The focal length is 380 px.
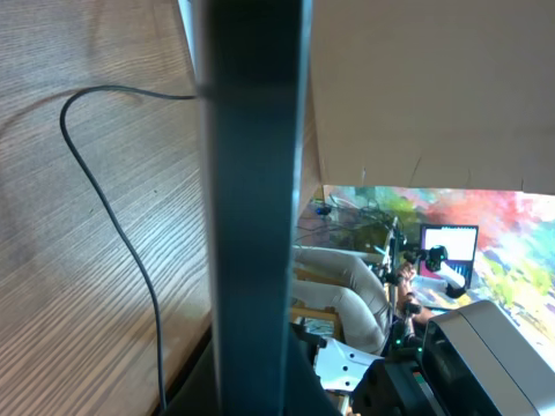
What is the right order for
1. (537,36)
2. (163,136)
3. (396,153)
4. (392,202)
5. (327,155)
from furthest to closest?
(392,202) → (327,155) → (396,153) → (537,36) → (163,136)

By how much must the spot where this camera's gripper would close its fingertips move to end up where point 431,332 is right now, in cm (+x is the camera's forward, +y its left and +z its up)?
(5.4, -6.6, -1.5)

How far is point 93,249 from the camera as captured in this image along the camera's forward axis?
13.88 inches

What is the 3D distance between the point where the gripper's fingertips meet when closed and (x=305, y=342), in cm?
42.5

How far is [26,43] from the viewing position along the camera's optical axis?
0.913ft

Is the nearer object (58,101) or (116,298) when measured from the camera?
(58,101)

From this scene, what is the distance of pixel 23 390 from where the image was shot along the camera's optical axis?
0.30 m

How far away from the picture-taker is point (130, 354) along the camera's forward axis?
41.2 cm

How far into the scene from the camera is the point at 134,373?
421 mm

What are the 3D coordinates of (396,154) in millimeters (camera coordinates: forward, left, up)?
(874, -270, 123)

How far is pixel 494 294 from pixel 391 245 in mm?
838

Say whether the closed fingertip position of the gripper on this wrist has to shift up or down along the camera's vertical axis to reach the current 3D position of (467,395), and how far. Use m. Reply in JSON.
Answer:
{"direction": "down", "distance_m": 0.033}

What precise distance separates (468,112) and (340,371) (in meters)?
0.57

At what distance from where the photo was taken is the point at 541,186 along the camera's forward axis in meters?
0.78

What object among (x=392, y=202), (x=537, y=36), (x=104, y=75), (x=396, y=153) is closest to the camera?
(x=104, y=75)

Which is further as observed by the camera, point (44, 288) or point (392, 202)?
point (392, 202)

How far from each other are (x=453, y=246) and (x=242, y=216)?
8.285ft

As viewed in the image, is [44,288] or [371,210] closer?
[44,288]

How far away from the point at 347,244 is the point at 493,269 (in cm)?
94.9

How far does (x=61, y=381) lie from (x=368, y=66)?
76.2 centimetres

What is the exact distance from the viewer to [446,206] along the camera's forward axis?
2.37 meters

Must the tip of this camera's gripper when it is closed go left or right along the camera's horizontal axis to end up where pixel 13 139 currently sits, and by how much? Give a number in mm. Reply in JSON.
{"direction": "left", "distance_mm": 197}

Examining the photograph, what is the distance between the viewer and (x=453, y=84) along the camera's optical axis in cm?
74.8

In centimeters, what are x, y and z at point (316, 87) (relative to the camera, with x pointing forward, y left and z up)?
(87.5, -8.9, 28.0)

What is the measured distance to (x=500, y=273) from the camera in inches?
96.57

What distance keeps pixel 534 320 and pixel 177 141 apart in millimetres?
2873

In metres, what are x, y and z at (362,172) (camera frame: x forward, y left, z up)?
(0.938, -0.208, 0.087)
